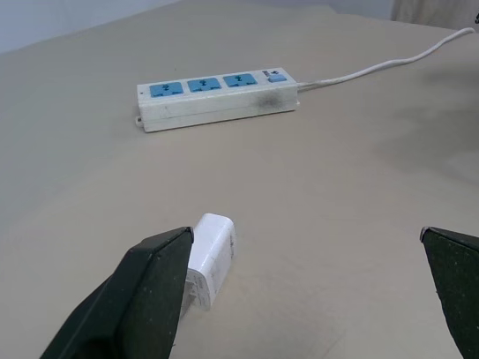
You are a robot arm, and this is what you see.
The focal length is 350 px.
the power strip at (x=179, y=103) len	17.1 centimeters
